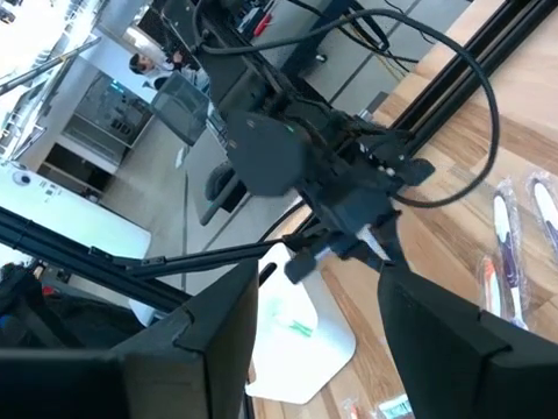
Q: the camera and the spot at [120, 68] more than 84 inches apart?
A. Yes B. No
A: A. Yes
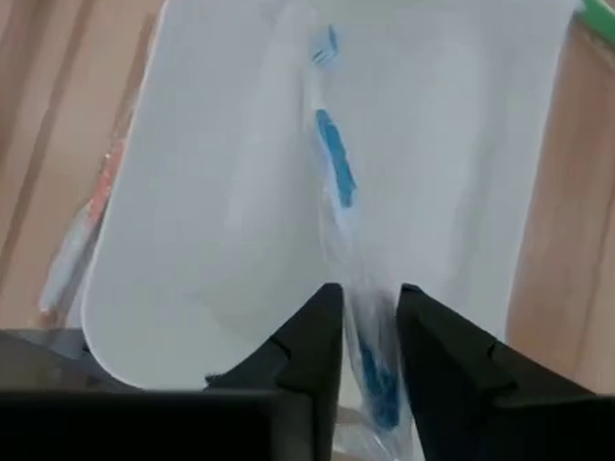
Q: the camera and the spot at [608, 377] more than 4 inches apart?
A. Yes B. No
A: A. Yes
